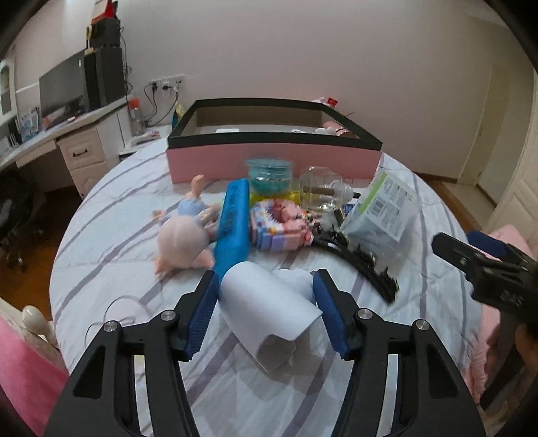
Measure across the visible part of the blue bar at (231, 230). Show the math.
Actual size: about 2.5 cm
Edge pixels: (216, 229), (249, 233)
Apparent size = sqrt((249 - 216)^2 + (233 - 229)^2) = 33 px
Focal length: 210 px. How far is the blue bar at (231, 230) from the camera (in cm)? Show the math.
Distance = focal length * actual size / apparent size = 210 * 2.5 / 33 = 15.9 cm
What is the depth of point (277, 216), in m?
0.175
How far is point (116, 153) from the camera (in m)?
0.902
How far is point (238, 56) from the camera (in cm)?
99.1
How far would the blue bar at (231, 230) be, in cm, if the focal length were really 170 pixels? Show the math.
Distance = focal length * actual size / apparent size = 170 * 2.5 / 33 = 12.9 cm
